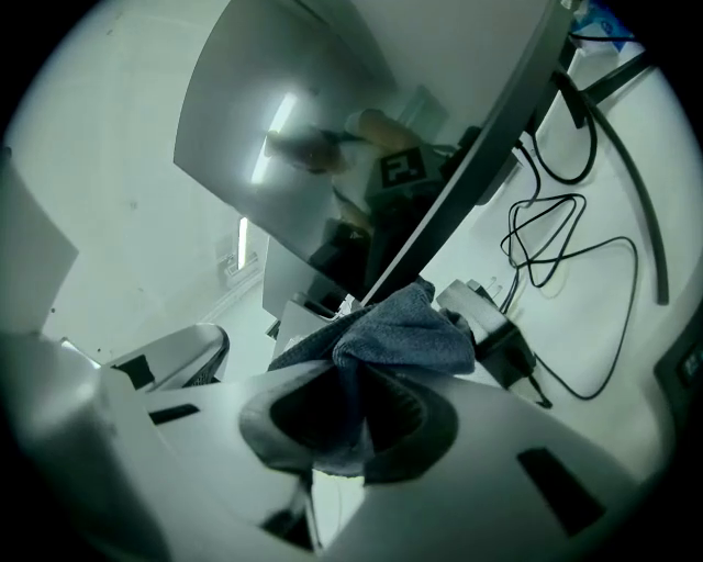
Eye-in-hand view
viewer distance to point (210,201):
2.28 meters
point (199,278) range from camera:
2.87 meters
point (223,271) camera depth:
3.60 meters
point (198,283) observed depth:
2.89 meters
